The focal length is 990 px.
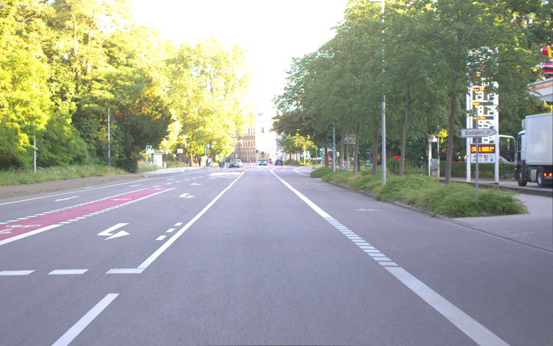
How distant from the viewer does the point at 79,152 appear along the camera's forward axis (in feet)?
255

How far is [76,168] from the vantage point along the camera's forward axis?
74.8 meters

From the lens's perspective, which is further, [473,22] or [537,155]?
[537,155]

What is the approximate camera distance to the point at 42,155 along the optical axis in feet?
211

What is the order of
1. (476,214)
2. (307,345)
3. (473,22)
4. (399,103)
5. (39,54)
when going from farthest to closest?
(39,54)
(399,103)
(473,22)
(476,214)
(307,345)

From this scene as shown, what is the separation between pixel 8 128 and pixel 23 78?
6.17m

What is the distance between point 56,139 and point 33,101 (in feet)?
30.4

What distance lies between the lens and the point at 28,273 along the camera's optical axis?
1301 centimetres

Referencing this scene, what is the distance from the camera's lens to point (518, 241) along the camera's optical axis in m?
19.2

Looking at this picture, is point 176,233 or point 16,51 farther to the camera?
point 16,51

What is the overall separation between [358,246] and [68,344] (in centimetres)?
983

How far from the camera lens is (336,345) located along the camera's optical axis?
8.10 m

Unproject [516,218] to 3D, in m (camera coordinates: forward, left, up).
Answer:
(25.28, -6.20, -1.25)

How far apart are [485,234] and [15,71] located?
155 ft

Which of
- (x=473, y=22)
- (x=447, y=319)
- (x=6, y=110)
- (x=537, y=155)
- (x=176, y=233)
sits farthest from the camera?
(x=6, y=110)

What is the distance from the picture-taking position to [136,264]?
1393 cm

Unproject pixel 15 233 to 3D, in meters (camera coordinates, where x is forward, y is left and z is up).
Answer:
(20.60, 5.40, -1.34)

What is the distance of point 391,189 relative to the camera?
1536 inches

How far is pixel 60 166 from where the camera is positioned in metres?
76.7

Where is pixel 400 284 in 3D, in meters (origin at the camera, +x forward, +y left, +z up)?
(12.06, -1.54, -1.40)

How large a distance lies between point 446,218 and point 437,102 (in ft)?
41.7

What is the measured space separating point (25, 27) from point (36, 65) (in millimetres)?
10801

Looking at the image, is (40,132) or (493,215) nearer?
(493,215)
